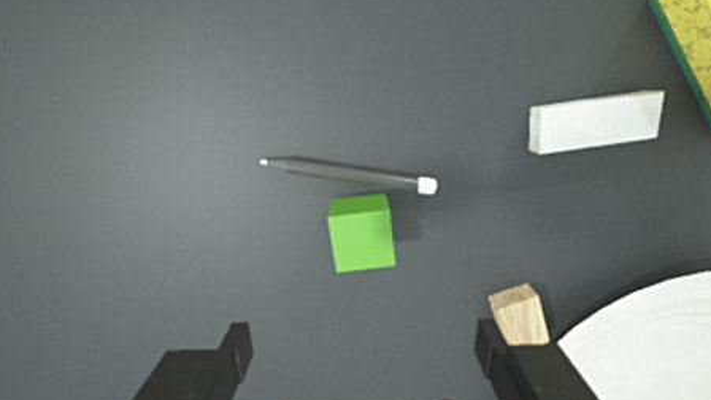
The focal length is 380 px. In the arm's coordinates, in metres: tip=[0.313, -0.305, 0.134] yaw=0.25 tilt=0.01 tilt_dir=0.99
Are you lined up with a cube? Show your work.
Cube: at (361, 232)
Where the gripper would land: (360, 237)
Gap right in the picture ≈ 0.000 m
Gap up in the picture ≈ 0.003 m
Picture right, in the arm's axes = (cos(yaw), sin(yaw)) = (cos(0.25), sin(0.25)) = (0.969, 0.247)
Picture up, in the arm's axes = (-sin(yaw), cos(yaw)) = (-0.247, 0.969)
Move = gap right × picture right + gap up × picture up = 0.000 × (0.969, 0.247) + 0.003 × (-0.247, 0.969) = (-0.001, 0.003) m
Goal = tip + move = (0.313, -0.305) + (-0.001, 0.003) = (0.312, -0.302) m
Length of the move = √((-0.001)² + 0.003²) = 0.003 m
Lined up (within 0.02 m)? 0.003 < 0.02, so yes
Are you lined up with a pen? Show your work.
Pen: at (353, 175)
Where the gripper would land: (360, 237)
Gap right in the picture ≈ -0.004 m
Gap up in the picture ≈ 0.030 m
Picture right, in the arm's axes = (cos(yaw), sin(yaw)) = (cos(0.25), sin(0.25)) = (0.969, 0.247)
Picture up, in the arm's axes = (-sin(yaw), cos(yaw)) = (-0.247, 0.969)
Move = gap right × picture right + gap up × picture up = -0.004 × (0.969, 0.247) + 0.030 × (-0.247, 0.969) = (-0.011, 0.028) m
Goal = tip + move = (0.313, -0.305) + (-0.011, 0.028) = (0.302, -0.277) m
Length of the move = √((-0.011)² + 0.028²) = 0.030 m
Lined up (within 0.02 m)? 0.030 ≥ 0.02, so no
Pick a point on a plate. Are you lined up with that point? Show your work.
Plate: at (705, 388)
Where the gripper would land: (360, 237)
Gap right in the picture ≈ 0.280 m
Gap up in the picture ≈ -0.153 m
Picture right, in the arm's axes = (cos(yaw), sin(yaw)) = (cos(0.25), sin(0.25)) = (0.969, 0.247)
Picture up, in the arm's axes = (-sin(yaw), cos(yaw)) = (-0.247, 0.969)
Move = gap right × picture right + gap up × picture up = 0.280 × (0.969, 0.247) + (-0.153) × (-0.247, 0.969) = (0.309, -0.079) m
Goal = tip + move = (0.313, -0.305) + (0.309, -0.079) = (0.622, -0.384) m
Length of the move = √(0.309² + (-0.079)²) = 0.319 m
Lined up (within 0.02 m)? 0.319 ≥ 0.02, so no
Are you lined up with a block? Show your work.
Block: at (519, 316)
Where the gripper would land: (360, 237)
Gap right in the picture ≈ 0.108 m
Gap up in the picture ≈ -0.069 m
Picture right, in the arm's axes = (cos(yaw), sin(yaw)) = (cos(0.25), sin(0.25)) = (0.969, 0.247)
Picture up, in the arm's axes = (-sin(yaw), cos(yaw)) = (-0.247, 0.969)
Move = gap right × picture right + gap up × picture up = 0.108 × (0.969, 0.247) + (-0.069) × (-0.247, 0.969) = (0.122, -0.040) m
Goal = tip + move = (0.313, -0.305) + (0.122, -0.040) = (0.435, -0.345) m
Length of the move = √(0.122² + (-0.040)²) = 0.128 m
Lined up (within 0.02 m)? 0.128 ≥ 0.02, so no
